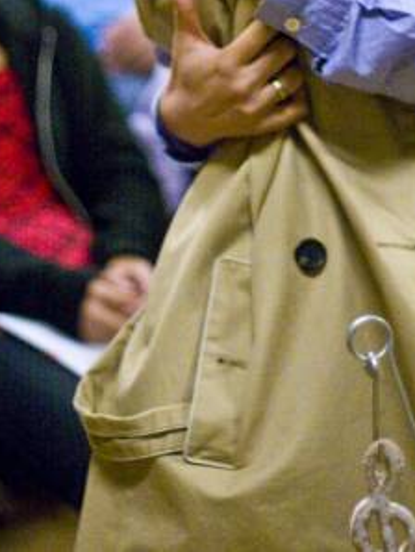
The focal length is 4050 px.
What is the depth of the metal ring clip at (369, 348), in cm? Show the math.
Edge pixels: (370, 313), (370, 376)
Actual size ≈ 3.7 cm
Size in the image = 376 - 313 = 63 px
Depth = focal length * actual size / size in the image = 4050 * 3.7 / 63 = 237.9 cm
